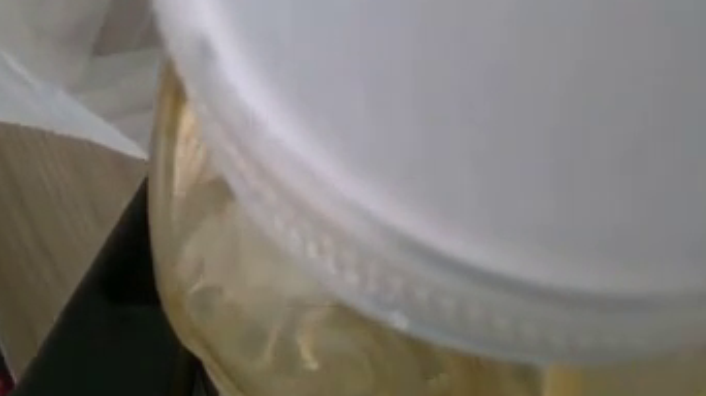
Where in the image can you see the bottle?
(372, 361)

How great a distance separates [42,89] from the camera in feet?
1.045

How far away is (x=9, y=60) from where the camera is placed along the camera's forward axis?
13.03 inches

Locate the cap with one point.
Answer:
(597, 31)

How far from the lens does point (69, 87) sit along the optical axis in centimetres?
36.8

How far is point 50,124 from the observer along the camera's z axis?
0.319m

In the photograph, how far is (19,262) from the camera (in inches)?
13.81

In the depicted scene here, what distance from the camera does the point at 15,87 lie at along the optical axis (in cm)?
31.0

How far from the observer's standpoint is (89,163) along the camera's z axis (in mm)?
377

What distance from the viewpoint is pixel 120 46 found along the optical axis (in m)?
0.399
